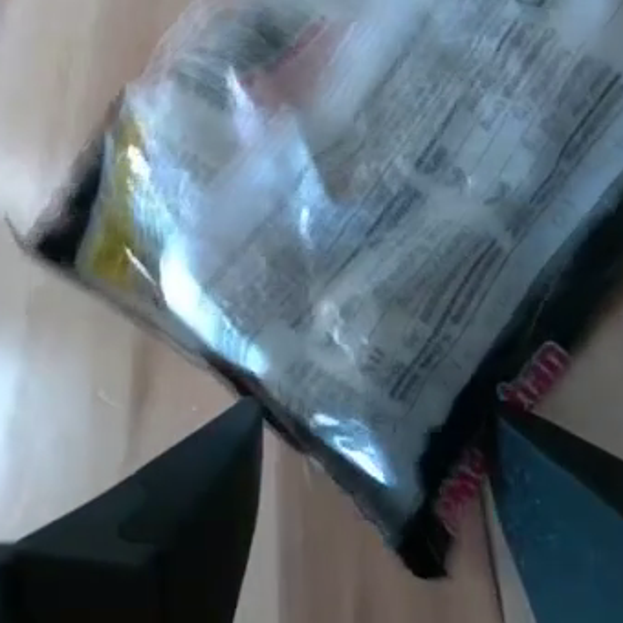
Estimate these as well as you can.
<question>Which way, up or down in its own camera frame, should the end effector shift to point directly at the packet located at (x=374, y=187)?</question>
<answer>Up</answer>
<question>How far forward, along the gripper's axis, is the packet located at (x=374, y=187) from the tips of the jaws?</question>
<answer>1.2 cm</answer>
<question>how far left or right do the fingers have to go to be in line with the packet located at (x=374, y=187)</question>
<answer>Left: 0.2 cm</answer>
